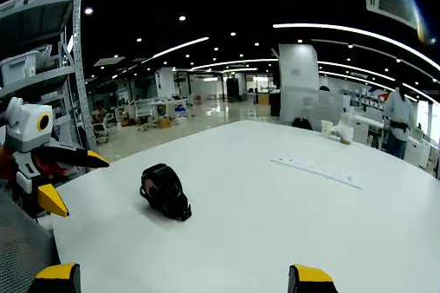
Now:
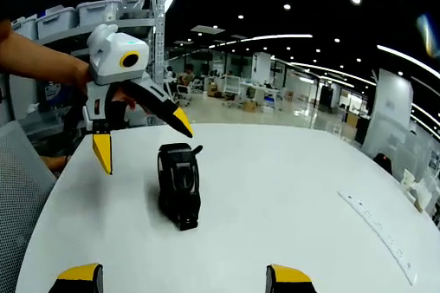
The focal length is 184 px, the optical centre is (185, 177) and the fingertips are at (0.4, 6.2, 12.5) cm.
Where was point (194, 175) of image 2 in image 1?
[177, 181]
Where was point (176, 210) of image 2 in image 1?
[175, 209]
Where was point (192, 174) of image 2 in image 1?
[176, 181]
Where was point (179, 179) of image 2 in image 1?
[171, 186]
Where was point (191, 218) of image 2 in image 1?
[186, 210]
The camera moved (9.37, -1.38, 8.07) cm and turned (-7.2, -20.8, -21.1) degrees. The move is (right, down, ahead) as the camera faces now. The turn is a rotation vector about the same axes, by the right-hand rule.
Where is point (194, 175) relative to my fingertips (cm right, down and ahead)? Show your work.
Same point in image 1: (177, 181)
Lens distortion: small
With the camera's turn undone = (177, 181) rotated by (7.2, 20.8, 21.1) degrees = (248, 167)
Disparity in x = 248 - 194 = 54 px
Pixels from centre = 248 - 185 = 63 px
Depth = (focal length * move right - pixels from centre * move ahead) / disparity = (184 * 9.37 - 63 * 8.07) / 54 = (1724.08 - 508.41) / 54 = 1215.67 / 54 = 22.5 cm
Right of the camera = (x - centre x) * depth / focal length = (194 - 185) * 22.5 / 184 = 1.1 cm
Down from the camera = (y - centre y) * depth / focal length = (175 - 177) * 22.5 / 184 = -0.2 cm
From the fingertips = (right, down, depth) - fingertips = (1.1, -0.2, 22.5) - (0.4, 6.2, 12.5) = (0.7, -6.4, 10.0) cm
If I closed now, would that point be between the fingertips? no
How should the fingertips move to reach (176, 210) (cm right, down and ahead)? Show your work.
Same point in image 1: (175, 209)
Lens distortion: small
With the camera's turn undone = (175, 209) rotated by (7.2, 20.8, 21.1) degrees = (235, 193)
Disparity in x = 235 - 176 = 59 px
Pixels from centre = 235 - 185 = 50 px
Depth = (focal length * move right - pixels from centre * move ahead) / disparity = (184 * 9.37 - 50 * 8.07) / 59 = (1724.08 - 403.5) / 59 = 1320.58 / 59 = 22.4 cm
Right of the camera = (x - centre x) * depth / focal length = (176 - 185) * 22.4 / 184 = -1.1 cm
Down from the camera = (y - centre y) * depth / focal length = (210 - 177) * 22.4 / 184 = 4.0 cm
From the fingertips = (right, down, depth) - fingertips = (-1.1, 4.0, 22.4) - (0.4, 6.2, 12.5) = (-1.5, -2.2, 9.9) cm
If I closed now, would that point be between the fingertips? no
